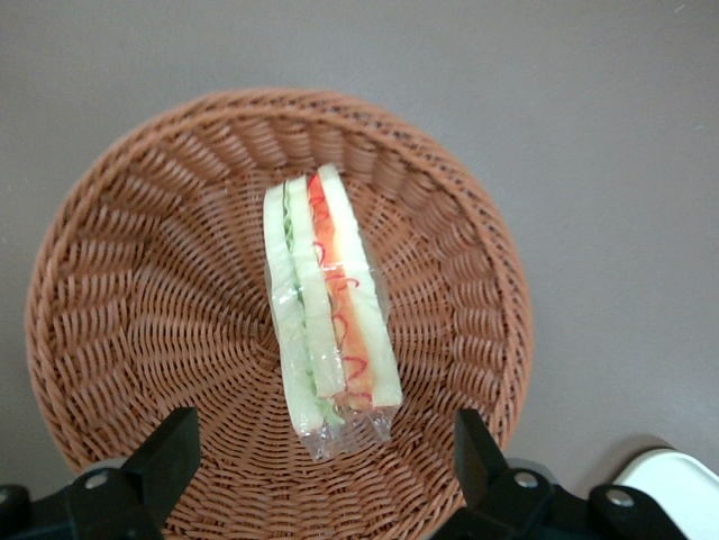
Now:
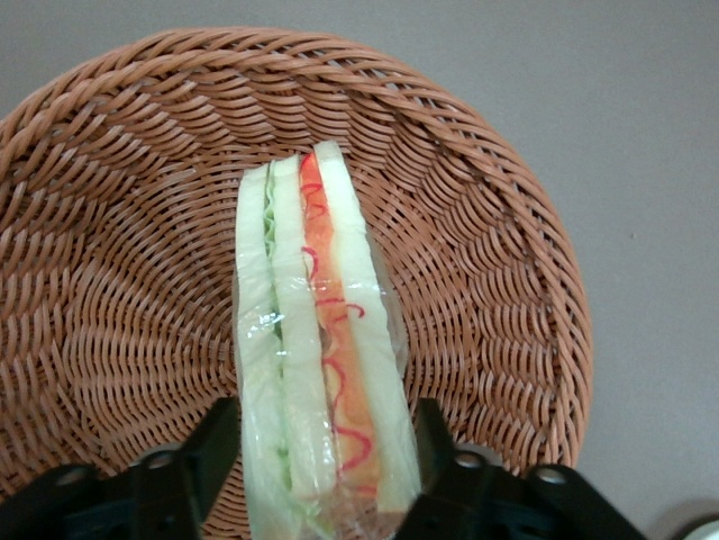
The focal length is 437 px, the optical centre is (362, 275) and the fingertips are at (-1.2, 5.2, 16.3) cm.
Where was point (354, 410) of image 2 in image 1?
[354, 343]
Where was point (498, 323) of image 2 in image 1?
[463, 297]
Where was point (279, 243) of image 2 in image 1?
[296, 240]
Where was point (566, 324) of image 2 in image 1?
[509, 292]
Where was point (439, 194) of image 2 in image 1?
[413, 200]
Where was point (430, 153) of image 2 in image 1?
[403, 170]
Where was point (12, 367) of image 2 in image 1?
[94, 346]
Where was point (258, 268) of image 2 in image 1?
[283, 258]
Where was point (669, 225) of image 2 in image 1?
[595, 216]
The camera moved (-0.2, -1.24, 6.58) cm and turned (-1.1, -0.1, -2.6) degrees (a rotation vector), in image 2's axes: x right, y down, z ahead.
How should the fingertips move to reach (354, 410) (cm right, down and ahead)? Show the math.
In image 1: (354, 343)
Lens distortion: small
Without the rotation = (354, 343) rotated by (1.1, 0.1, 2.6) degrees = (352, 334)
Parallax in y = 334 - 410 = -76 px
Pixels from centre = 334 - 275 = 59 px
Depth = (focal length * move down - pixels from centre * move ahead) / parallax = (437 * (-1.24) - 59 * 6.58) / (-76) = (-541.88 - 388.22) / (-76) = -930.1 / (-76) = 12.2 cm
Right of the camera = (x - centre x) * depth / focal length = (354 - 362) * 12.2 / 437 = -0.2 cm
Down from the camera = (y - centre y) * depth / focal length = (410 - 275) * 12.2 / 437 = 3.8 cm
From the fingertips = (right, down, depth) - fingertips = (-0.2, 3.8, 12.2) - (-1.2, 5.2, 16.3) = (1.0, -1.4, -4.1) cm
Would closing now pinch that exact spot? no
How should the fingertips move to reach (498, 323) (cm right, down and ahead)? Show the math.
In image 1: (463, 297)
Lens distortion: small
Without the rotation = (463, 297) rotated by (1.1, 0.1, 2.6) degrees = (463, 293)
Parallax in x = 463 - 498 = -35 px
Pixels from centre = 463 - 362 = 101 px
Depth = (focal length * move right - pixels from centre * move ahead) / parallax = (437 * (-0.2) - 101 * 6.58) / (-35) = (-87.4 - 664.58) / (-35) = -751.98 / (-35) = 21.5 cm
Right of the camera = (x - centre x) * depth / focal length = (498 - 362) * 21.5 / 437 = 6.7 cm
Down from the camera = (y - centre y) * depth / focal length = (323 - 275) * 21.5 / 437 = 2.4 cm
From the fingertips = (right, down, depth) - fingertips = (6.7, 2.4, 21.5) - (-1.2, 5.2, 16.3) = (7.9, -2.8, 5.2) cm
Would closing now pinch that exact spot? no
